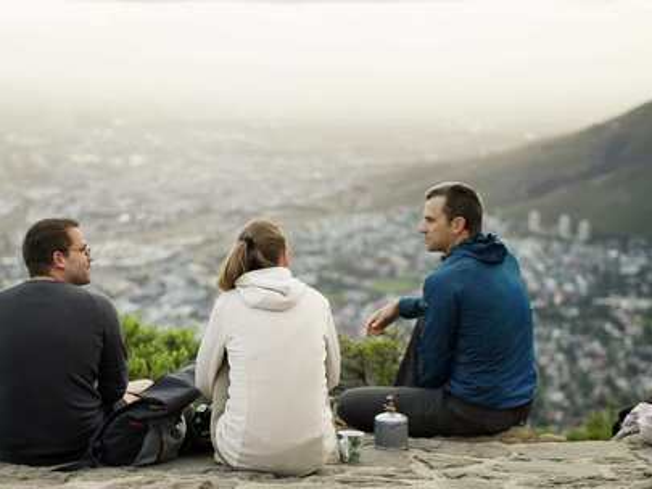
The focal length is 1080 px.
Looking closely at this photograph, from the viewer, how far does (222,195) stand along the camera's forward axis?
50662 mm

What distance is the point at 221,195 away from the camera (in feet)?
166

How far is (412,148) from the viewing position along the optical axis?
6144cm

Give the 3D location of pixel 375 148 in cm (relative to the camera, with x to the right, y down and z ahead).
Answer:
(293, -566, 6400)

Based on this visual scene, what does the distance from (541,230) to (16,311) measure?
3597cm

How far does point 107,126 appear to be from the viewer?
61.0m

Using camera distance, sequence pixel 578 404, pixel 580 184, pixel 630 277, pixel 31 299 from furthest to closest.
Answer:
pixel 580 184
pixel 630 277
pixel 578 404
pixel 31 299

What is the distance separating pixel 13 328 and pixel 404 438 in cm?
236

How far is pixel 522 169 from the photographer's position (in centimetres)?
4538

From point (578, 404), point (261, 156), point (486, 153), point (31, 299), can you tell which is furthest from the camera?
point (261, 156)

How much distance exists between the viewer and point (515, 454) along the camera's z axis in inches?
247

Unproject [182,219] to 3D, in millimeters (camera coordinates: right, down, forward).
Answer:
(-6127, -1069, 45846)

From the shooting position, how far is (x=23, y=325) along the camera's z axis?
17.5 ft

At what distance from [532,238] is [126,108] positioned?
34.2 meters

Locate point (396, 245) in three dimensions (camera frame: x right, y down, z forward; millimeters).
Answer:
(2642, 30, 40680)

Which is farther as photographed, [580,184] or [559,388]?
[580,184]

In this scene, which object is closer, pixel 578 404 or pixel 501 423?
pixel 501 423

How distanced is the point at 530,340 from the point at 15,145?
4975 centimetres

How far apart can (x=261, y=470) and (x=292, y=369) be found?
22.4 inches

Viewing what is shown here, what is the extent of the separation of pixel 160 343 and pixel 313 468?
4.22 meters

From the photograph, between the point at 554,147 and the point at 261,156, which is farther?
the point at 261,156

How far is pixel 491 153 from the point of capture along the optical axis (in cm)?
4969

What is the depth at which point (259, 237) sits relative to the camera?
18.2 feet
